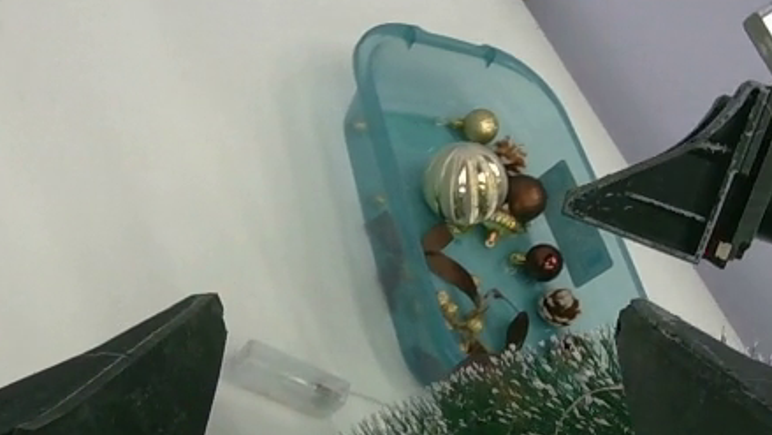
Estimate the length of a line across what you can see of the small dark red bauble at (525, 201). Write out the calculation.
True size ~ 4.6 cm
Endpoints: (525, 175), (525, 221)
Size in the image = 221 - 175 = 46 px
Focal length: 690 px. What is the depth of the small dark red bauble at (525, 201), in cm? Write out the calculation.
Depth = focal length * true size / size in the image = 690 * 4.6 / 46 = 69.0 cm
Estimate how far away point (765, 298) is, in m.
0.85
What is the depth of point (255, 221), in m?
0.54
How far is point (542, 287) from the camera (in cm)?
67.5
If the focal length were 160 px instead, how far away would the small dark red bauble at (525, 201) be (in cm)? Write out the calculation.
Depth = focal length * true size / size in the image = 160 * 4.6 / 46 = 16.0 cm
